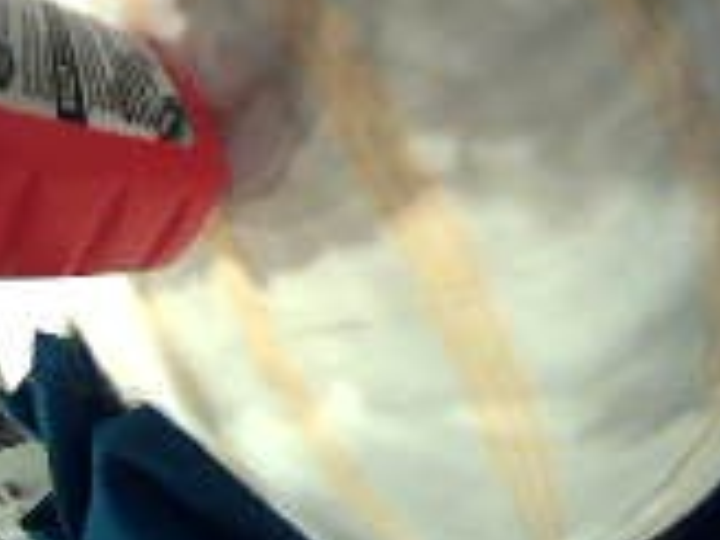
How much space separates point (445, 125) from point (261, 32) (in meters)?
0.059

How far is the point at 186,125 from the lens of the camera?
0.082 metres

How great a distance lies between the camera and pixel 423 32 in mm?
63

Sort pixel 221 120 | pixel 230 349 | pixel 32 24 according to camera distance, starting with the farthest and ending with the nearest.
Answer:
1. pixel 230 349
2. pixel 221 120
3. pixel 32 24

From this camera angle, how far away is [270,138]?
8.7cm

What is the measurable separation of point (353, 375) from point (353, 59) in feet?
0.298

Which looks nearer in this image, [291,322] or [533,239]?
[533,239]

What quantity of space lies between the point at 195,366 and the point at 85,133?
0.371 feet

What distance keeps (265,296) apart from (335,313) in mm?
24

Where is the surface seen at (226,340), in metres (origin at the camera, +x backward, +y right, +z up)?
(-0.126, -0.047, -0.029)

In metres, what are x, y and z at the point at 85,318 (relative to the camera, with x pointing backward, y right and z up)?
(-0.185, -0.167, -0.052)

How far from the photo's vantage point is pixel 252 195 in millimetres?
97

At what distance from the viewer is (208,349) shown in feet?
0.436

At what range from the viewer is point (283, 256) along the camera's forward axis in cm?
10.1

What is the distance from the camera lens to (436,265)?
0.282 ft

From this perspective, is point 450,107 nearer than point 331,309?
Yes

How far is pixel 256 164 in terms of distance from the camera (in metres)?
0.092

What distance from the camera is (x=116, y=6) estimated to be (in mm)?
88

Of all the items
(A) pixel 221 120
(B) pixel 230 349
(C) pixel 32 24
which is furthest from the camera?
(B) pixel 230 349

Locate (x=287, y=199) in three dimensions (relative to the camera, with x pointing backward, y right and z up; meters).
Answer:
(-0.093, -0.020, 0.019)

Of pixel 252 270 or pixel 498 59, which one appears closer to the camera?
pixel 498 59

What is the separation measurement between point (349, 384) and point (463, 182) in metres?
0.070

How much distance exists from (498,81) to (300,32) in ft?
0.173
